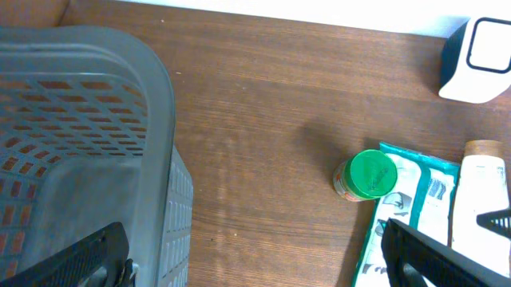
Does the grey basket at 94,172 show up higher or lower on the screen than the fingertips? higher
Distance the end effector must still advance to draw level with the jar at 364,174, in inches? 9.0 in
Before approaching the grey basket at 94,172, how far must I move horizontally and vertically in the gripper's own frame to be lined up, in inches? 10.2 in left, then 5.9 in down
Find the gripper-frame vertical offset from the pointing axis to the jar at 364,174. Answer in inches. 4.8 in down
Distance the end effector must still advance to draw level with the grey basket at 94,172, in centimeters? 28.0 cm
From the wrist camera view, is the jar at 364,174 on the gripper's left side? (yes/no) no
